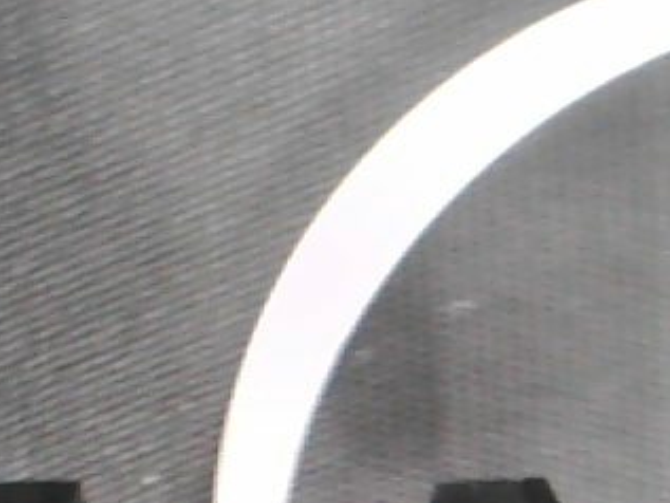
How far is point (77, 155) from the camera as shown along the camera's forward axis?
5.03 inches

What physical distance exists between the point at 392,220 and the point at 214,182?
2.6 cm

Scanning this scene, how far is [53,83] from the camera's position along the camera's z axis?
0.126m

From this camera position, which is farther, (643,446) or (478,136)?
(643,446)

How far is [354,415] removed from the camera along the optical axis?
0.452ft

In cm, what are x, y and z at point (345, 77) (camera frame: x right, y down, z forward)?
(0.1, -2.2, 13.1)

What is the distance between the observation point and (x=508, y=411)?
140 millimetres

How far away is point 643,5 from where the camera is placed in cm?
12.5

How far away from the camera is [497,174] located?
13.7 cm

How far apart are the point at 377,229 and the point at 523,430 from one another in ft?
0.134

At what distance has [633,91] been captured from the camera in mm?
137

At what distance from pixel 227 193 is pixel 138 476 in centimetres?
3.9

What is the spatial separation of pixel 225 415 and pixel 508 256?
0.042 meters

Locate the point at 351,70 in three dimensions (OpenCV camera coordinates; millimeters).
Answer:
(2, -22, 130)

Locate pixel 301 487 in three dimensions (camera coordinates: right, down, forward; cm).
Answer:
(-0.4, 3.1, 13.7)

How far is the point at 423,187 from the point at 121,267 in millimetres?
40

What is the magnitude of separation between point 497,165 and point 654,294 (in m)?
0.026

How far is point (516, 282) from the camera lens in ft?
0.449

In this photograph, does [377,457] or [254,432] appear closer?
[254,432]

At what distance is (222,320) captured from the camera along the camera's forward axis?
13.3 centimetres
